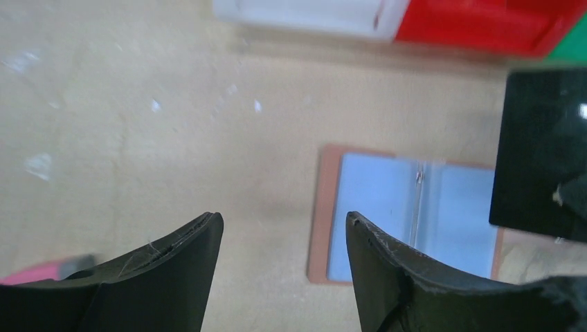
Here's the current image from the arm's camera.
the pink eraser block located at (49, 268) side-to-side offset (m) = left: 0.15
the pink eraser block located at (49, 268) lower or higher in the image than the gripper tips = lower
